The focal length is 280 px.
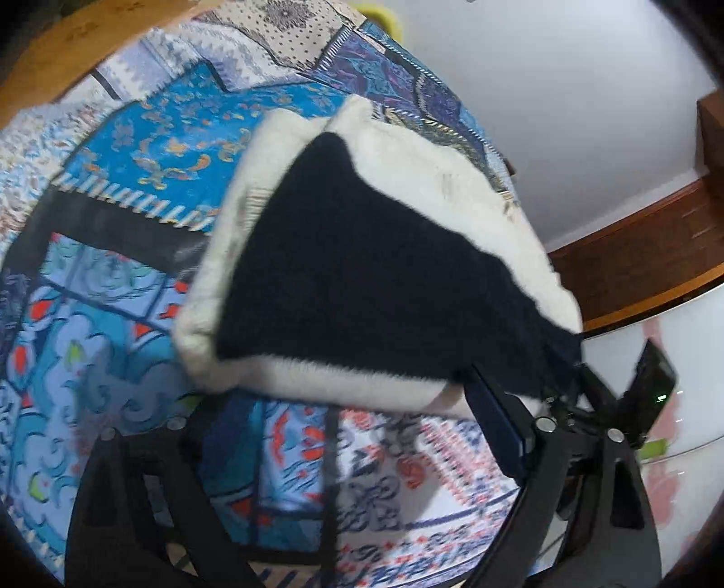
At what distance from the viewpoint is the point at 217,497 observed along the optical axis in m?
0.07

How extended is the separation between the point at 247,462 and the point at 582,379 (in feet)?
1.02

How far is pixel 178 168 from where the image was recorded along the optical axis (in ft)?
0.42

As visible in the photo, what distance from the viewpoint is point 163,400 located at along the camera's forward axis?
8.2cm

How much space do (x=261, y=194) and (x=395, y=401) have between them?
4.42 inches

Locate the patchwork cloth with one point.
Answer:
(136, 149)

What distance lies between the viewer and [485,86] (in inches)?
40.80

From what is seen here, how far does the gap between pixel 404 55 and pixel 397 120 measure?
1.308 ft

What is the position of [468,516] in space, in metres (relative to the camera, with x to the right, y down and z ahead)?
(0.056, 0.121, 0.105)

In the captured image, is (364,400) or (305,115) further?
(305,115)

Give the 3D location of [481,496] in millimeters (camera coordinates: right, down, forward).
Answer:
(68, 118, 117)

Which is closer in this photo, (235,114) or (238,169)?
(238,169)

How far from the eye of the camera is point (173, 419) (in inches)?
2.58

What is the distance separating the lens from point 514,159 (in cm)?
142.4

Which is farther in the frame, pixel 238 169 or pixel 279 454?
pixel 238 169

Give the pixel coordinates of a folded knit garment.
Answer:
(344, 281)

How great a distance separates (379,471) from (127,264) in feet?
0.52

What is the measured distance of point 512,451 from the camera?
0.07m

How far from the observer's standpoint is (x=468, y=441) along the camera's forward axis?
0.13m
